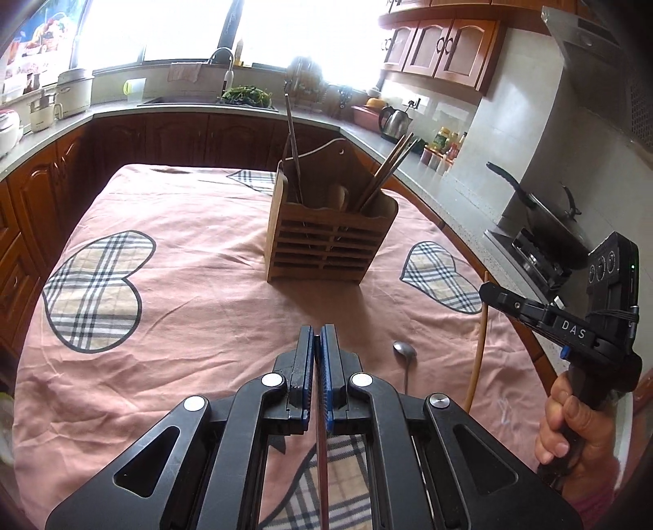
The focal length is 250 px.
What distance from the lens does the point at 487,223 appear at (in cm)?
69.5

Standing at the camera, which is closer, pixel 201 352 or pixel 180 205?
pixel 201 352

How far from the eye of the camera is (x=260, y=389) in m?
0.071

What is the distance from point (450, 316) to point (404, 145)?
0.273 m

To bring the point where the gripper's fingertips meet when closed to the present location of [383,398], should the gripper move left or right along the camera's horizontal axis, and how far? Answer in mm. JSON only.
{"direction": "right", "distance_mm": 21}

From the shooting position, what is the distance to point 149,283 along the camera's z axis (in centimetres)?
25.7

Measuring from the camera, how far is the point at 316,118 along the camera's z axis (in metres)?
1.281

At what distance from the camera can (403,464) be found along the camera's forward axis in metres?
0.042

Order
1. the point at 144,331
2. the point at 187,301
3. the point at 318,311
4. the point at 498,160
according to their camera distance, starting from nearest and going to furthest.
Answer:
1. the point at 144,331
2. the point at 187,301
3. the point at 318,311
4. the point at 498,160

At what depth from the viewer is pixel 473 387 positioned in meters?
0.183

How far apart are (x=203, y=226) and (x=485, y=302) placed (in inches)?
15.20

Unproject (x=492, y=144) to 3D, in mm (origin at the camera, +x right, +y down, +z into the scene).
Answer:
(693, -477, 711)

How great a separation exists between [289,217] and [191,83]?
169.9cm

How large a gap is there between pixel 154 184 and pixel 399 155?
0.461 m

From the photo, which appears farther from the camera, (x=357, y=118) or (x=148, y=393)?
(x=357, y=118)

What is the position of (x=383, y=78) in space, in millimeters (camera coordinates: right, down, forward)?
(588, -1600, 1630)

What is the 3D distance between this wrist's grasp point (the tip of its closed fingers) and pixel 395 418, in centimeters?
7.6

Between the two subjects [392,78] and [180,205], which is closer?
[180,205]

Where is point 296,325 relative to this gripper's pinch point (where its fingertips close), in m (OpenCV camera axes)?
(-0.020, 0.032, 0.154)

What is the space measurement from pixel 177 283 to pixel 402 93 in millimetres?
1969

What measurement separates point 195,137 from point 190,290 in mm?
1157

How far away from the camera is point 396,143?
1.338 meters

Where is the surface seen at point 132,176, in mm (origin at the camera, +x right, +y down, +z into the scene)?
(-398, -199, 421)

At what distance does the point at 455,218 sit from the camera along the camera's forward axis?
0.601m

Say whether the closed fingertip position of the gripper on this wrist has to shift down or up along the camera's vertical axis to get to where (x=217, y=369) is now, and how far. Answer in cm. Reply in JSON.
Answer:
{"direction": "down", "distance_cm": 6.2}

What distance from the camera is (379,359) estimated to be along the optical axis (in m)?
0.276

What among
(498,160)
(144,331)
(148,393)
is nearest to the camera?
(148,393)
